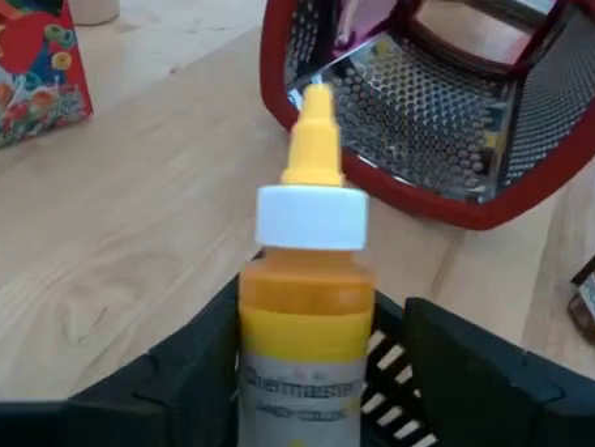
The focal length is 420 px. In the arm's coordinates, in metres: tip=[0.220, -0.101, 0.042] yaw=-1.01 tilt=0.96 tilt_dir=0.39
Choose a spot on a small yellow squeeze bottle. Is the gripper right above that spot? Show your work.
Small yellow squeeze bottle: pixel (300, 314)
Going straight down, the gripper lands at: (319, 313)
Gap right in the image ≈ -0.010 m
Gap up in the image ≈ -0.009 m
Image right, in the arm's axes = (cos(yaw), sin(yaw)) = (cos(-1.01), sin(-1.01)) = (0.532, -0.847)
Image up, in the arm's axes = (-sin(yaw), cos(yaw)) = (0.847, 0.532)
Move = gap right × image right + gap up × image up = -0.010 × (0.532, -0.847) + (-0.009) × (0.847, 0.532) = (-0.013, 0.004) m
Goal = tip + move = (0.220, -0.101) + (-0.013, 0.004) = (0.207, -0.097) m
Length of the move = √((-0.013)² + 0.004²) = 0.014 m
Lined up (within 0.02 m)? 0.014 < 0.02, so yes
